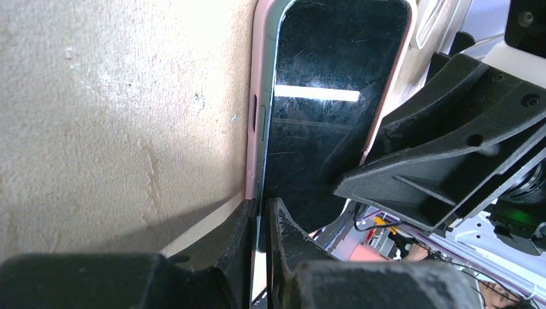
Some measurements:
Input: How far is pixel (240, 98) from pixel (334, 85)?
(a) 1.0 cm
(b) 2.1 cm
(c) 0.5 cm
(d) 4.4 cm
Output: (d)
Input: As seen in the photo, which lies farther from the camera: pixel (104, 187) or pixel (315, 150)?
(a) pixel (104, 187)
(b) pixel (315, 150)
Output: (b)
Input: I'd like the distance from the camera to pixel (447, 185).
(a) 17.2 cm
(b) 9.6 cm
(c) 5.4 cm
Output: (a)
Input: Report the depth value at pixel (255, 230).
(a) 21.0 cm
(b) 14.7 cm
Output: (b)
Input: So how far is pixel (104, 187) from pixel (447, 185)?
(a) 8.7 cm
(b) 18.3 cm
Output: (b)
